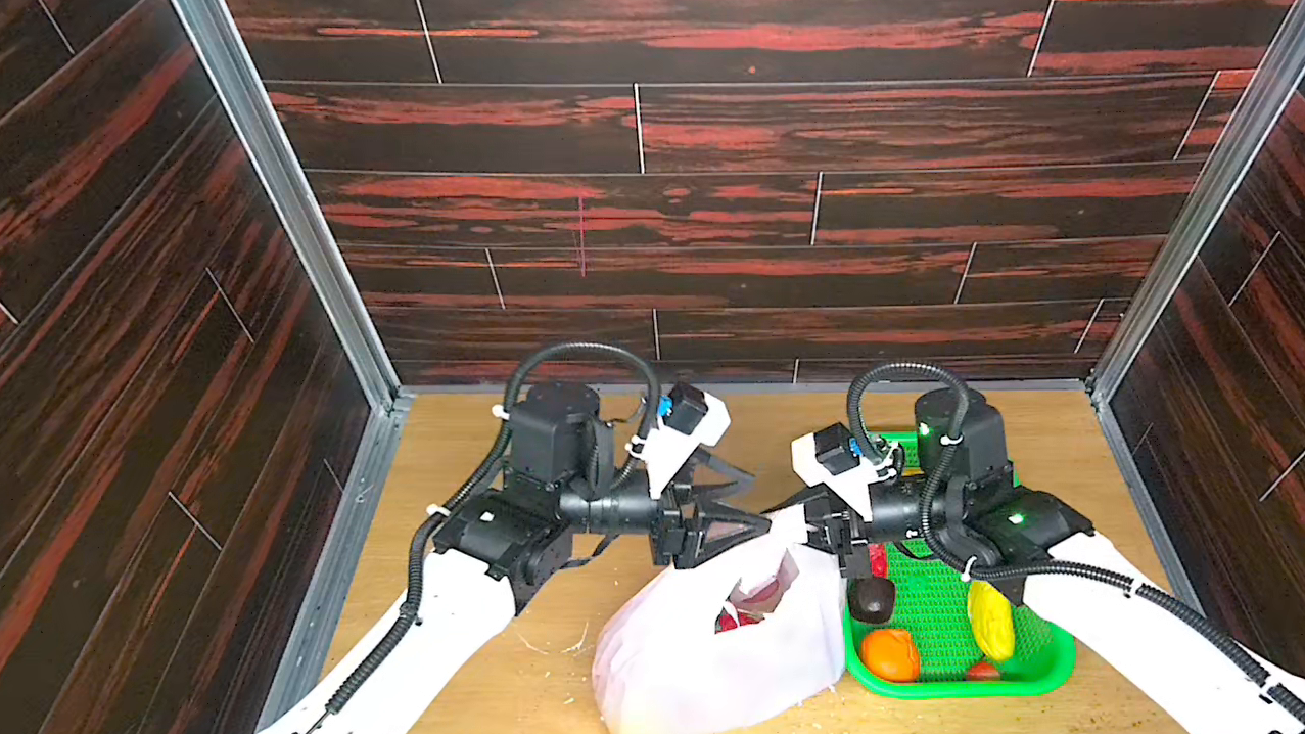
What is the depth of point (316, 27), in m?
0.826
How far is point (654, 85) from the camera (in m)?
0.850
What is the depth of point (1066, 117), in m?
0.900
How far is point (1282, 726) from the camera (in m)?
0.429
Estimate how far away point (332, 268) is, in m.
1.047
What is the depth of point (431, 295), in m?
1.079
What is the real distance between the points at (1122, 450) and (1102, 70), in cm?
58.7
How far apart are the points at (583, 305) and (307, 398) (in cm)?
40.0
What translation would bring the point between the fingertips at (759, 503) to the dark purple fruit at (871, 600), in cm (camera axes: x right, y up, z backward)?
15.5, -13.4, -25.3
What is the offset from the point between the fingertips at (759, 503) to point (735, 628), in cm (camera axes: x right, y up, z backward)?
-2.2, -11.4, -1.1
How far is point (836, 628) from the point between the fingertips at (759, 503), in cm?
17.1
